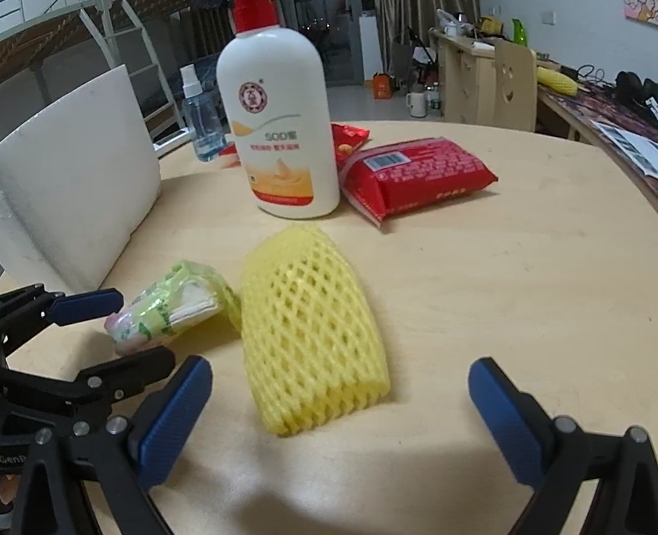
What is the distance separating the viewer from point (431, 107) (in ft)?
7.29

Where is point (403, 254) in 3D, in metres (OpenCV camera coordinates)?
(0.050, -0.009, 0.204)

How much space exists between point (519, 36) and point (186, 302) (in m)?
2.39

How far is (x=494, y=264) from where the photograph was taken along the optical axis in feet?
0.61

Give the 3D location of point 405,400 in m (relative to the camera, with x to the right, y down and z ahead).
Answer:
(0.037, 0.064, 0.138)

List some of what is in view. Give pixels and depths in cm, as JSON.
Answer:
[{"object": "sleeve", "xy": [311, 335], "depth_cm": 12.9}]

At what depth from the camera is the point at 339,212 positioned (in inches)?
9.59

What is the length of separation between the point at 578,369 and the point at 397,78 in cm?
308.6

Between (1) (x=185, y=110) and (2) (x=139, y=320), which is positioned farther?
(1) (x=185, y=110)

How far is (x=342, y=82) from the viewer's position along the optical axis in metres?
3.20

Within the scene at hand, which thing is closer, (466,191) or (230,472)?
(230,472)

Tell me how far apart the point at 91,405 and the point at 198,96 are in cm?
35.2

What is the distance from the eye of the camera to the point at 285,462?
12.3 cm

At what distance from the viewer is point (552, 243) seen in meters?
0.19

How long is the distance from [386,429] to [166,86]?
2.19m

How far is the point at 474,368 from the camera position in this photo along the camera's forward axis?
0.10 metres

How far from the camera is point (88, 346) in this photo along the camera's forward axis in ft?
0.59

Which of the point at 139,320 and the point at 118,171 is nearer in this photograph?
the point at 139,320
